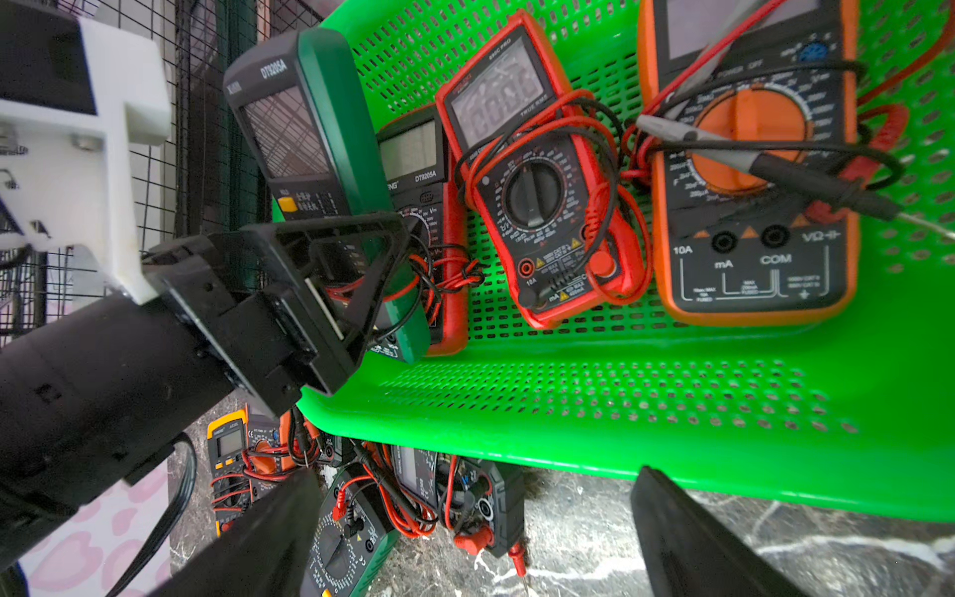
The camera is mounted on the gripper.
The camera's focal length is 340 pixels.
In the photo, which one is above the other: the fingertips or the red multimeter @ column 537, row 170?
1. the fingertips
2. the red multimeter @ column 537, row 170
2
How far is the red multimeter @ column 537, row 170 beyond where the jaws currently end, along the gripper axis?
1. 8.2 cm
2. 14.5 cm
2
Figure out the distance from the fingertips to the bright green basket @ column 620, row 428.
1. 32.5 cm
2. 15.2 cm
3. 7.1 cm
3
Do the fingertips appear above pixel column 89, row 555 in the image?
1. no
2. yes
2
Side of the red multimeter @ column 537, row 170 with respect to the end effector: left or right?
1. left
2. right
2
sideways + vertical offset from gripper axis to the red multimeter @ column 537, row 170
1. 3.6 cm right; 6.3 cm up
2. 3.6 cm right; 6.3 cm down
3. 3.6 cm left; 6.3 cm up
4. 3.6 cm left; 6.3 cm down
1
